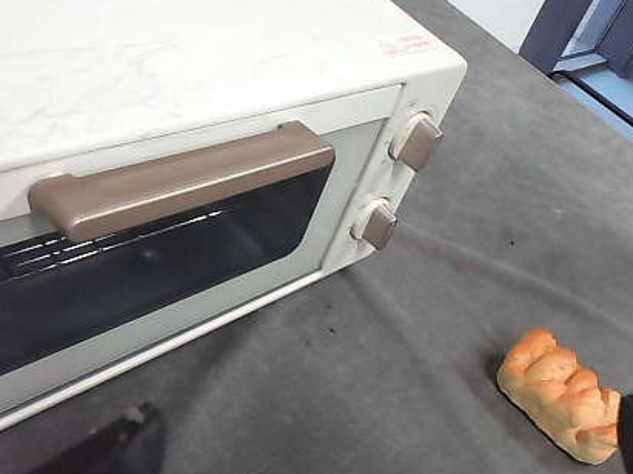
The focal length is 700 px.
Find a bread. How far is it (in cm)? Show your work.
Pixel: (562, 394)
Edge pixels: (537, 427), (591, 370)
Size in pixels = sqrt((591 - 537)^2 + (427 - 370)^2) = 79 px
Real size ≈ 5.9 cm
Distance = focal length * real size / size in pixels = 700 * 5.9 / 79 = 52.3 cm
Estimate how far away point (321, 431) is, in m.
0.452
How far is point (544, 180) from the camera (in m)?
0.807
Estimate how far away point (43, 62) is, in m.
0.282
